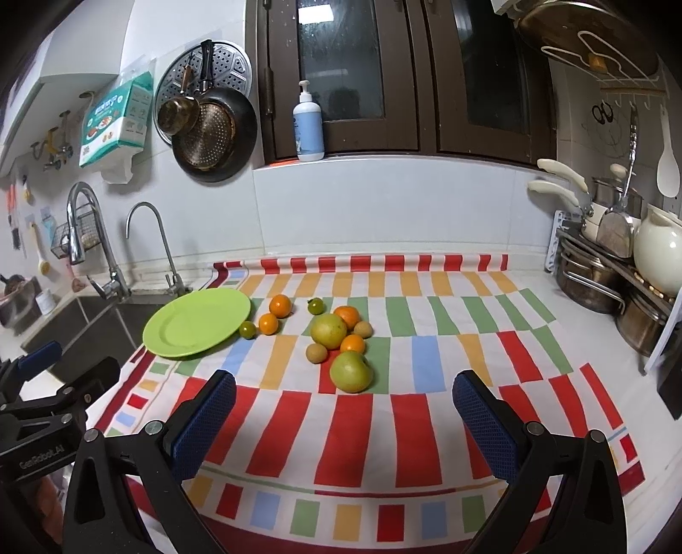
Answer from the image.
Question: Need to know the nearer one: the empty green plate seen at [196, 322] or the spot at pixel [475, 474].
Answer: the spot at pixel [475, 474]

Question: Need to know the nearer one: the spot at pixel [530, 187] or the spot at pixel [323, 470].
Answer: the spot at pixel [323, 470]

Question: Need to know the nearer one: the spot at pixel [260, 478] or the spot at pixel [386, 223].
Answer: the spot at pixel [260, 478]

